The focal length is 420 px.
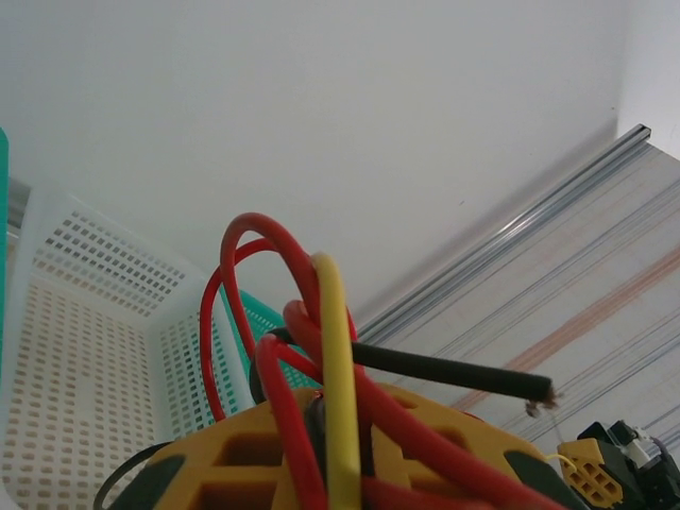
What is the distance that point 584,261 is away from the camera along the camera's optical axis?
866 millimetres

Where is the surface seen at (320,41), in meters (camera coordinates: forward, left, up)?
(0.557, 0.021, 0.284)

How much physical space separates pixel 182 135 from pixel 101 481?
41.6 centimetres

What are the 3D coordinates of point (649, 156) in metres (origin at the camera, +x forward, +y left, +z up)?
(0.903, -0.693, 0.211)

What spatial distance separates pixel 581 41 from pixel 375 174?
454 mm

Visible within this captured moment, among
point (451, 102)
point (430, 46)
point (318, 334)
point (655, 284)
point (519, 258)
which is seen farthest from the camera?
point (519, 258)

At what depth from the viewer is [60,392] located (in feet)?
1.284

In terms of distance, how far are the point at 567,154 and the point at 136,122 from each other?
917 millimetres

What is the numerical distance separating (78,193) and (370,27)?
0.464 meters

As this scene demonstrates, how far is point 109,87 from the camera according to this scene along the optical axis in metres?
0.495

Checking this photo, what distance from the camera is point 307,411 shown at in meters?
0.077

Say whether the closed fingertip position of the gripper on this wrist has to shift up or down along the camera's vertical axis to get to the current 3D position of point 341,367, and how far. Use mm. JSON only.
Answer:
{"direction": "up", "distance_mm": 17}

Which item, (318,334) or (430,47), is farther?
(430,47)

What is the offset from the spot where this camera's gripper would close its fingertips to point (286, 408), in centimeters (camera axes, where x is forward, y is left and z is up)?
(-2.9, 0.9, 1.0)

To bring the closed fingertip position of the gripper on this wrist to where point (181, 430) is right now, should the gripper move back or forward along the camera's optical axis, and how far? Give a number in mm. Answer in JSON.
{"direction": "forward", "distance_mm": 371}

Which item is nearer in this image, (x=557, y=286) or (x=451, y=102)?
(x=451, y=102)

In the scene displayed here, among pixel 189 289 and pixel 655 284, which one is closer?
pixel 189 289

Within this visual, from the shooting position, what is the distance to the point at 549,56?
746mm

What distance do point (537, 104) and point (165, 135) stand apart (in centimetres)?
69.5

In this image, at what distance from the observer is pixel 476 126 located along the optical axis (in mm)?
785

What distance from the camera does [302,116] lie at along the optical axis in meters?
0.619

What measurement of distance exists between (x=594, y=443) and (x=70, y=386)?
541 millimetres

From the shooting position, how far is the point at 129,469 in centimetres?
37.4

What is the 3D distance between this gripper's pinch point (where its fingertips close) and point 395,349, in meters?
0.906

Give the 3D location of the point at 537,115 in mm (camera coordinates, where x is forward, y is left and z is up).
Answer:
(835, -409, 278)

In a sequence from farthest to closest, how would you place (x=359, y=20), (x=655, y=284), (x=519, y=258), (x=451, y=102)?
(x=519, y=258)
(x=655, y=284)
(x=451, y=102)
(x=359, y=20)

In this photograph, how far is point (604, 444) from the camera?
44.0cm
